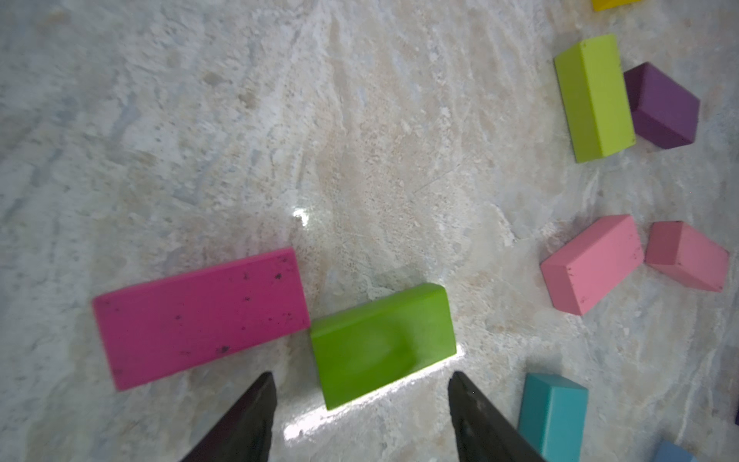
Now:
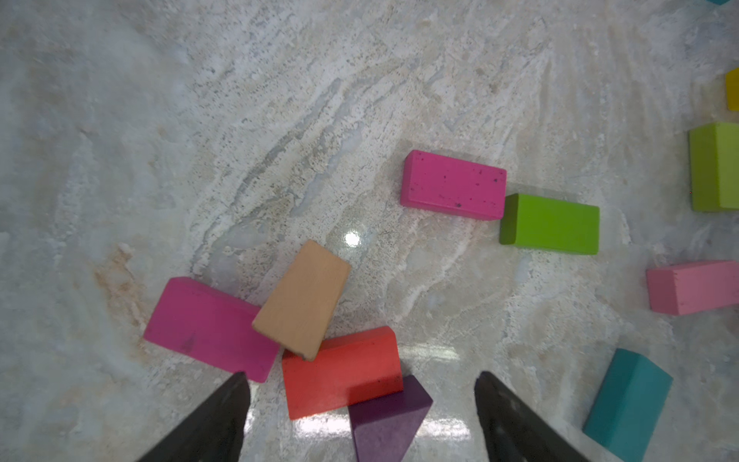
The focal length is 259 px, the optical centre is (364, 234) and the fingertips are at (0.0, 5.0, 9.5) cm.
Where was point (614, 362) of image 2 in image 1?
[526, 393]
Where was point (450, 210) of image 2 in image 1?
[214, 358]
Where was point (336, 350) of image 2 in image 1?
out of view
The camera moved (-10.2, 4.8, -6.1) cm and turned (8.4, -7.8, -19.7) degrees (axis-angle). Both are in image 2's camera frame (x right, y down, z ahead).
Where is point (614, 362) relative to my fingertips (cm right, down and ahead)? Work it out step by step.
Match in image 1: (526, 393)
Lens distortion: small
With the camera's turn undone = (526, 393) rotated by (-8.4, 7.8, 19.7) degrees = (518, 535)
Shift in y = 535 − 362 = 173 px
Pixels from centre = 535 − 234 = 301 px
Depth = (focal length × move down − pixels from centre × move ahead) / shift = (259 × 4.8 − 301 × (-6.1)) / 173 = (1243.2 − (-1836.1)) / 173 = 3079.3 / 173 = 17.8 cm
Right of the camera ≈ 17.3 cm
Down from the camera ≈ 8.2 cm
Offset = (right, down, depth) − fingertips = (17.3, 8.2, 17.8) − (0.0, 5.0, 9.5) = (17.3, 3.2, 8.3) cm
Between the fingers? no
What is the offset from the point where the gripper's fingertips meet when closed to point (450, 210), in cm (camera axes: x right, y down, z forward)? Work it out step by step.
Match in image 1: (214, 358)
Lens distortion: small
With the camera's turn undone = (214, 358) rotated by (-8.4, 7.8, 19.7) degrees = (211, 342)
Shift in x = 211 − 450 = -239 px
Pixels from centre = 211 − 364 = -153 px
Depth = (focal length × move right − pixels from centre × move ahead) / shift = (259 × (-10.2) − (-153) × (-6.1)) / (-239) = (-2641.8 − 933.3) / (-239) = -3575.1 / (-239) = 15.0 cm
Right of the camera = (x − centre x) × depth / focal length = (450 − 364) × 15.0 / 259 = 5.0 cm
Down from the camera = (y − centre y) × depth / focal length = (210 − 234) × 15.0 / 259 = -1.4 cm
Offset = (right, down, depth) − fingertips = (5.0, -1.4, 15.0) − (0.0, 5.0, 9.5) = (5.0, -6.4, 5.5) cm
Between the fingers? no
